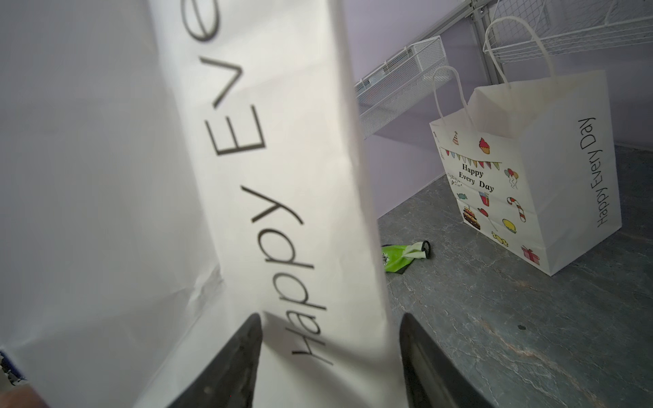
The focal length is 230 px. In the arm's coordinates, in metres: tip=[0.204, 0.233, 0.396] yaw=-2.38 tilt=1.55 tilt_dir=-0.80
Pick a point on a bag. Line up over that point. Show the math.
Bag: at (527, 145)
Where the gripper would land: below the image
Gap right in the image: about 0.224 m
Gap up in the image: about 0.242 m
Image right, in the arm's axes = (cos(yaw), sin(yaw)) = (cos(-2.38), sin(-2.38)) = (-0.724, -0.690)
Image up, in the arm's axes = (-sin(yaw), cos(yaw)) = (0.690, -0.724)
Move = gap right * image right + gap up * image up = 0.224 * (-0.724, -0.690) + 0.242 * (0.690, -0.724) = (0.005, -0.330) m
Target = tip + move = (0.204, 0.233) + (0.005, -0.330) = (0.209, -0.097) m
Distance to move = sqrt(0.005^2 + (-0.330)^2) = 0.330 m
Lined up already (within 0.02 m)? 0.330 >= 0.02, so no
